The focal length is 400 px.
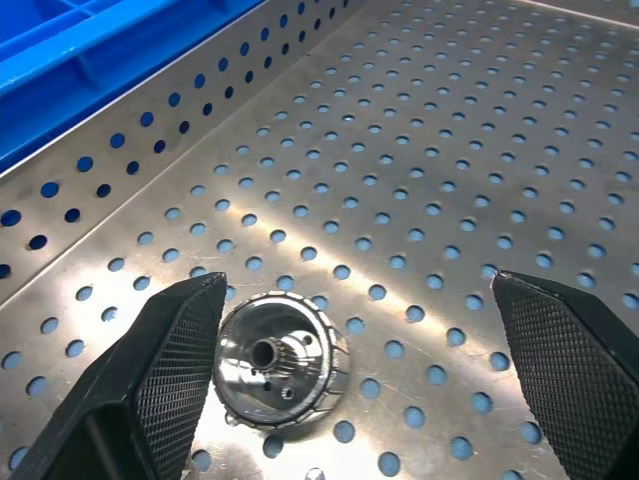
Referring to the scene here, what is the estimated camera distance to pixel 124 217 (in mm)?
179

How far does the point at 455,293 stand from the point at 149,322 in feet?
0.394

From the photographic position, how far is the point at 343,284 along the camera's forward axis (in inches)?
6.24

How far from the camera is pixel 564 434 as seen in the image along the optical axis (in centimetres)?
7.2

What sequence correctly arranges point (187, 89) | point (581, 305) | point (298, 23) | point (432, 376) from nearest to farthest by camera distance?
point (581, 305) → point (432, 376) → point (187, 89) → point (298, 23)

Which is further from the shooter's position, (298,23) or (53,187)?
(298,23)

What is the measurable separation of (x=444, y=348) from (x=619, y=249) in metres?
0.092

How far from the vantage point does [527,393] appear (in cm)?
8.5

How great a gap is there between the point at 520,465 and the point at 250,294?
10.8 centimetres

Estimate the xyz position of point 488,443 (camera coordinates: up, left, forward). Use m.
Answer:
(-0.066, -0.056, 0.124)

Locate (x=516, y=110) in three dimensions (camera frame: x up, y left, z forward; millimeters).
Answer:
(70, -111, 214)

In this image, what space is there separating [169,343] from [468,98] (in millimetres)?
215

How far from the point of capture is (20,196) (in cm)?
14.1

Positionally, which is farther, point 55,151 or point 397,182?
point 397,182

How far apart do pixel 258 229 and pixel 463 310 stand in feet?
0.299

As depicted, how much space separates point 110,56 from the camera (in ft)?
0.511

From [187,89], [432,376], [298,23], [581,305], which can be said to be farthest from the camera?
[298,23]

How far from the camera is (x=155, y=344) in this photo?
0.065 m

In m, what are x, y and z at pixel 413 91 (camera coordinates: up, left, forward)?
(0.084, -0.057, 0.225)

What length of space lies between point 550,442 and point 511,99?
0.644 ft

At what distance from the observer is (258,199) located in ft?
0.602

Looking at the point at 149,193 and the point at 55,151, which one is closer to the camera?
the point at 55,151

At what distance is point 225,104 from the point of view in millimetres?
208
